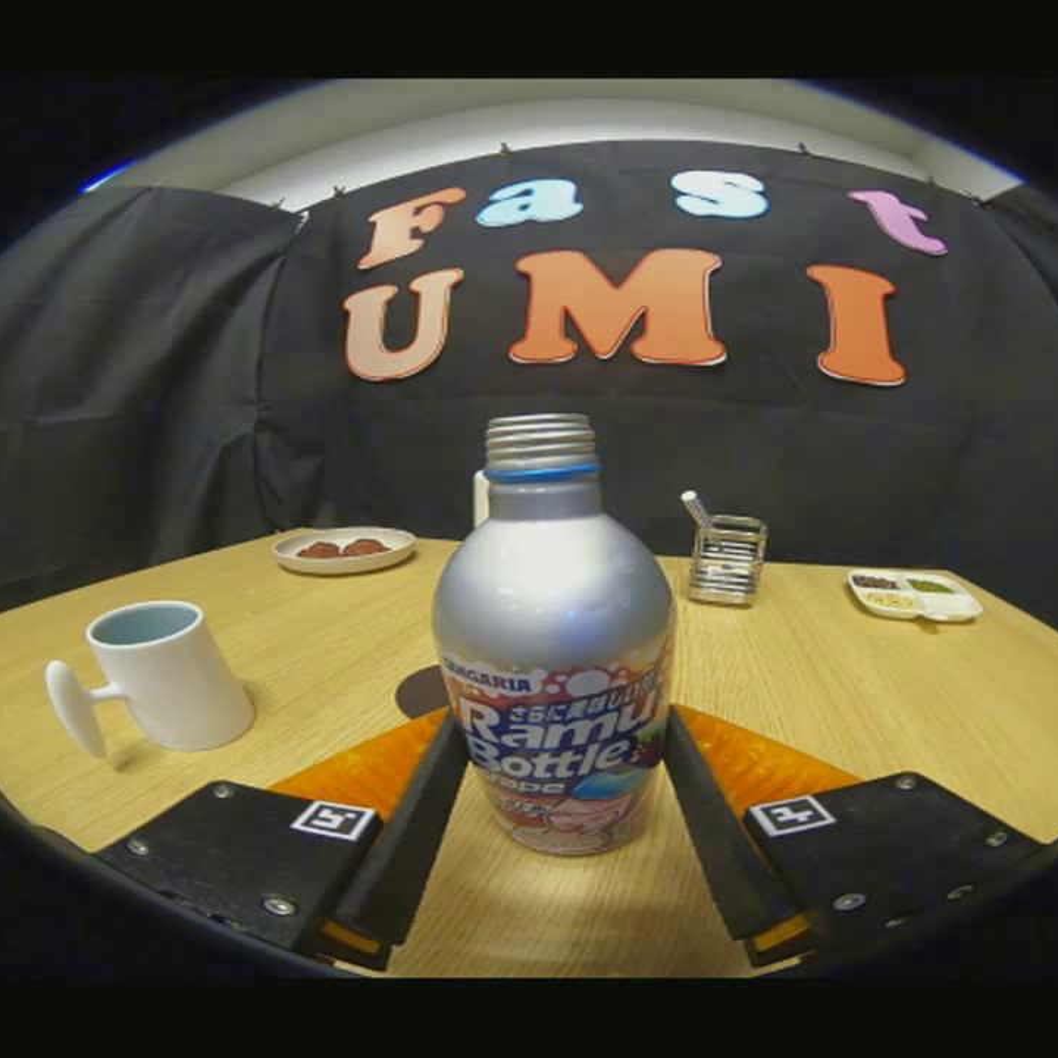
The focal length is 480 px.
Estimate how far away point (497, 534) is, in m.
0.12
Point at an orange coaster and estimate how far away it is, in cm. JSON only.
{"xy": [773, 763], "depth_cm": 10.1}
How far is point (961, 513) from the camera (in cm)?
63.1
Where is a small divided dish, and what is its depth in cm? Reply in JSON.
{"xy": [914, 591], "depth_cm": 48.7}
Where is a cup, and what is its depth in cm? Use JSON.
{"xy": [166, 676], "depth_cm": 18.8}
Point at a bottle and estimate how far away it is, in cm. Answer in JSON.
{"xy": [553, 647], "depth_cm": 10.4}
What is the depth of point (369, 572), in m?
0.61
